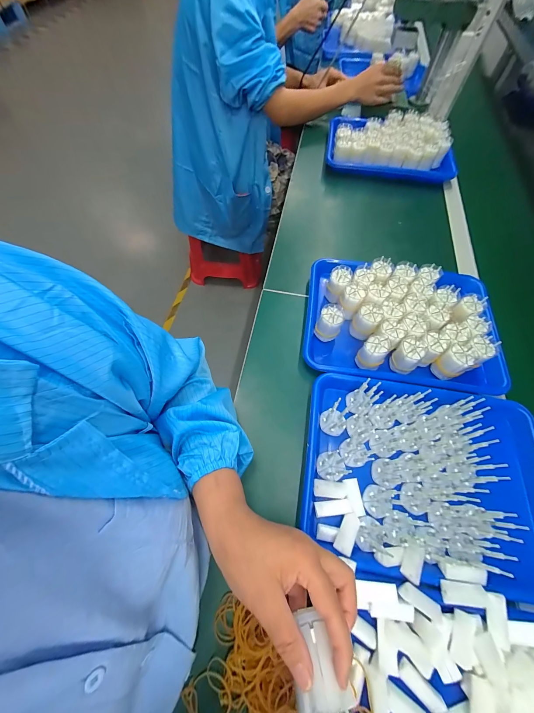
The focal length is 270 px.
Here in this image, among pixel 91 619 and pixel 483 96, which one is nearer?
pixel 91 619

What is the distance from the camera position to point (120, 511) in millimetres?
200

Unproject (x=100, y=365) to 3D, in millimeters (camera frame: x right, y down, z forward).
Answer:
(-120, 6, 193)

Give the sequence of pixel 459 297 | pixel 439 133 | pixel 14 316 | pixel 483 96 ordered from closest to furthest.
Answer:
1. pixel 14 316
2. pixel 459 297
3. pixel 439 133
4. pixel 483 96

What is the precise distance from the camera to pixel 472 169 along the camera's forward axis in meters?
1.175

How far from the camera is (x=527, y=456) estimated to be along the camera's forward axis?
39.3 centimetres

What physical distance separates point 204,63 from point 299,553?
1.126 metres

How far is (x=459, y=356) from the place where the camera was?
16.08 inches

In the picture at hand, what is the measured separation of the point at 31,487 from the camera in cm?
15.2

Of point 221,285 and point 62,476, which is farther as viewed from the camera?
point 221,285

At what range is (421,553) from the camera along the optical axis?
0.322 metres

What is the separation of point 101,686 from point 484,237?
169.2 centimetres

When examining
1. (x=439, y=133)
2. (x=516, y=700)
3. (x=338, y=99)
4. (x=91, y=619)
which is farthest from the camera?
(x=338, y=99)

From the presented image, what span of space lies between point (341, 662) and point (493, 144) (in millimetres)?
1669

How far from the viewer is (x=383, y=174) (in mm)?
707

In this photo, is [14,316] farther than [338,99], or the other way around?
[338,99]

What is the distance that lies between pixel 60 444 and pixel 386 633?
15.06 inches

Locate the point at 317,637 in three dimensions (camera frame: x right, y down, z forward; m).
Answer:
(0.041, 0.227, 0.217)

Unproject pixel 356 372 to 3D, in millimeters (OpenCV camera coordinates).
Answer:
(144, 26, 430)

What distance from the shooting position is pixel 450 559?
319 mm

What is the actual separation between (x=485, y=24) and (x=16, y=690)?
139.0 centimetres

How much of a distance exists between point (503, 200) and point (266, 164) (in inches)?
40.58

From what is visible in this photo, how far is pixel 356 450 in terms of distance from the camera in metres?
0.384
